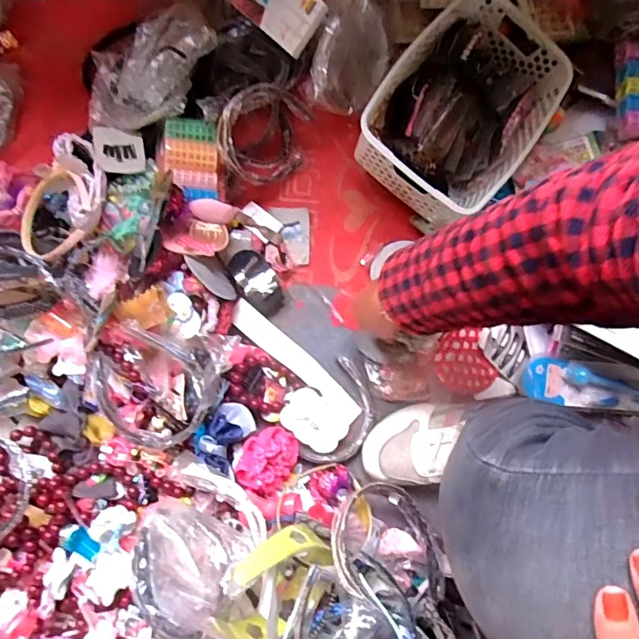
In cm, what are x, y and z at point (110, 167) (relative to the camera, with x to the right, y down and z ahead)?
(-27.8, -20.2, 65.1)

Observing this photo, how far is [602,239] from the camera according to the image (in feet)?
0.904

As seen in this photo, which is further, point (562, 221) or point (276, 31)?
point (276, 31)

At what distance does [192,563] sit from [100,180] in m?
0.483

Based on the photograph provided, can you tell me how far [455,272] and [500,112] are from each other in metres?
0.395

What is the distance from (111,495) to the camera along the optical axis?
61.4 cm

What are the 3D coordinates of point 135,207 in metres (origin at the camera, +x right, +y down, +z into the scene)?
(-0.242, -0.147, 0.644)

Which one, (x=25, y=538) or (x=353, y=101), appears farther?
(x=353, y=101)

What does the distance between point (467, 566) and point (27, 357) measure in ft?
1.944

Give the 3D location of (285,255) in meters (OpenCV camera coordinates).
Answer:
(-0.049, -0.093, 0.715)

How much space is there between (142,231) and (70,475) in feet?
1.059

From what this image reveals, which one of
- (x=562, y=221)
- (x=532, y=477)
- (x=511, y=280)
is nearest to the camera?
(x=532, y=477)

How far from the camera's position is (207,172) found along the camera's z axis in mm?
676

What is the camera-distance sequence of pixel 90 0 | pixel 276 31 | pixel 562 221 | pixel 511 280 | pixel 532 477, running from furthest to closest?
pixel 90 0, pixel 276 31, pixel 511 280, pixel 562 221, pixel 532 477

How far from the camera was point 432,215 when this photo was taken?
708mm

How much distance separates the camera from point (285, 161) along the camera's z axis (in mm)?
730

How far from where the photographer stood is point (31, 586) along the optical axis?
1.943 feet

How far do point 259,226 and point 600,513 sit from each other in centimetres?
59.3

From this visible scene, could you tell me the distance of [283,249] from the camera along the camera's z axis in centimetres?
71.8

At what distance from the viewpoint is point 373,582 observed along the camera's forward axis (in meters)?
0.566

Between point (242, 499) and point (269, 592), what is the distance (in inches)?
3.97

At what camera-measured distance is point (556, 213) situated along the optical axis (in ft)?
1.059

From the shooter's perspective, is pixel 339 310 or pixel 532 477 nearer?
pixel 532 477
